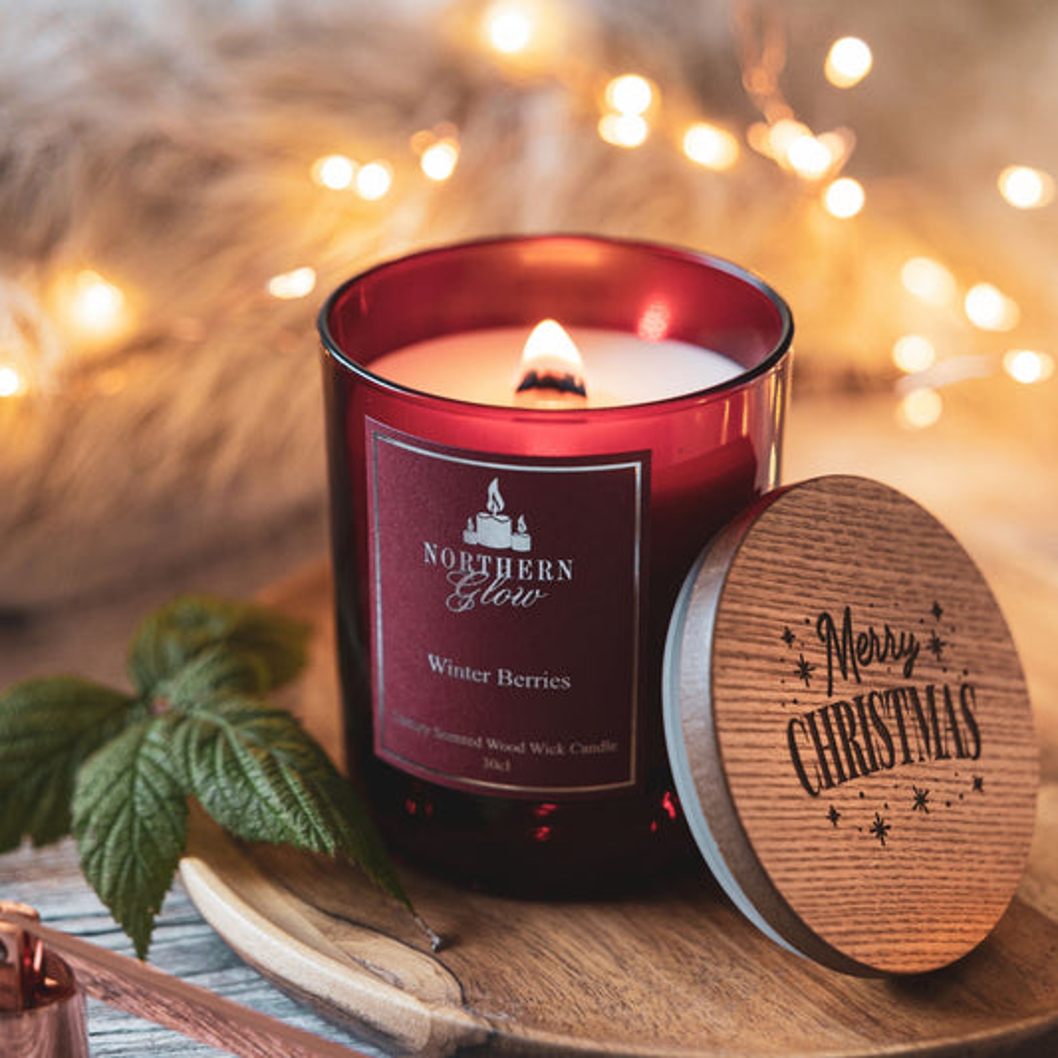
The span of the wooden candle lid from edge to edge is 8 cm.
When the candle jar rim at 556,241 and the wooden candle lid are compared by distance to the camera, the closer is the wooden candle lid.
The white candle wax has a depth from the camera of 44 cm.
